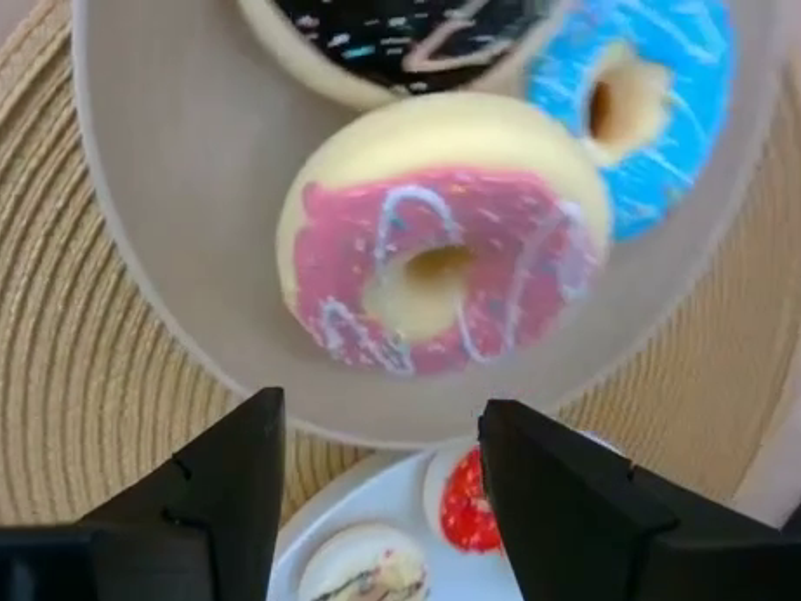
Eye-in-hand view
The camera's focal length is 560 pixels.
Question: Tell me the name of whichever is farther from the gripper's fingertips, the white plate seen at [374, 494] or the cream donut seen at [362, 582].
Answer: cream donut

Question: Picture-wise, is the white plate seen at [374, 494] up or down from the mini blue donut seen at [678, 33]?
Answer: down

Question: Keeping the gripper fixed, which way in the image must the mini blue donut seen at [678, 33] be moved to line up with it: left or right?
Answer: left

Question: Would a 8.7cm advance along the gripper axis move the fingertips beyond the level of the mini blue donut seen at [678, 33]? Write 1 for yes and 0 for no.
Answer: 1

